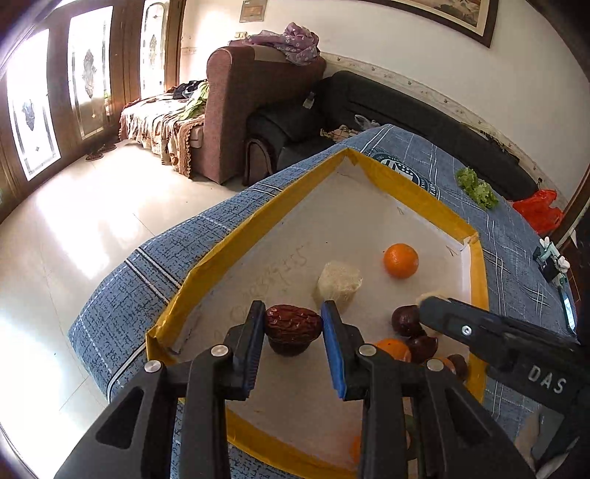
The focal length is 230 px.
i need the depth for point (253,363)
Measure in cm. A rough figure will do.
8
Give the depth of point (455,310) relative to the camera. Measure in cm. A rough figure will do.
10
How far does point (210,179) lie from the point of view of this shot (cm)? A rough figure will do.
148
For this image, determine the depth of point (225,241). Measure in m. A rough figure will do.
0.14
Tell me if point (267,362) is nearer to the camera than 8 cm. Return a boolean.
false
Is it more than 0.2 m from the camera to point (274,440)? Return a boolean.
false
